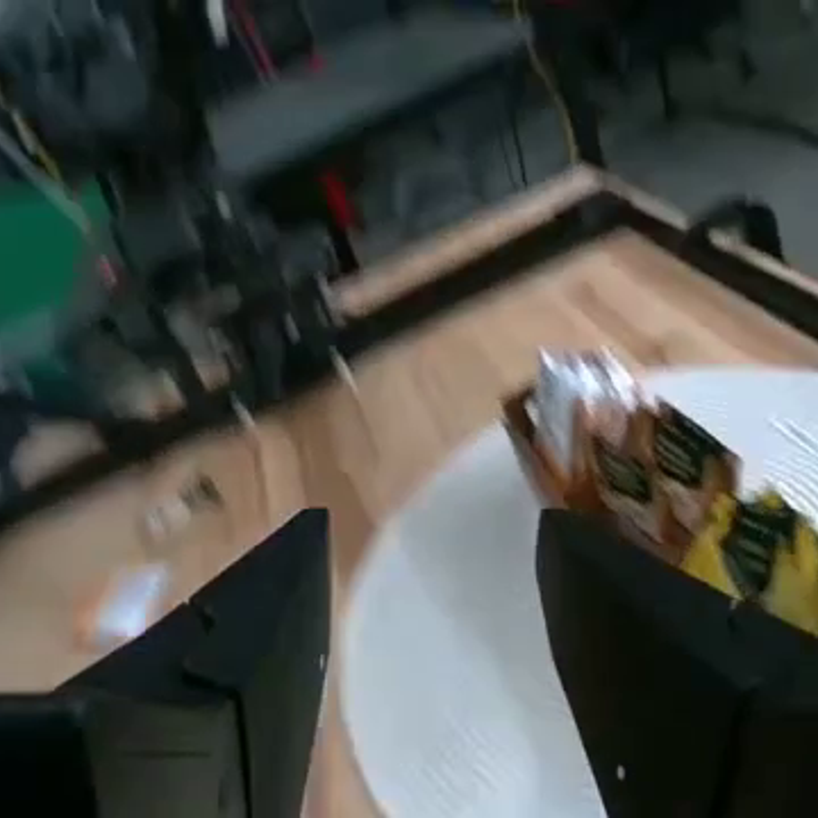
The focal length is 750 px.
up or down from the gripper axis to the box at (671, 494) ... Down.
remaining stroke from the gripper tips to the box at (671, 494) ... 243mm.
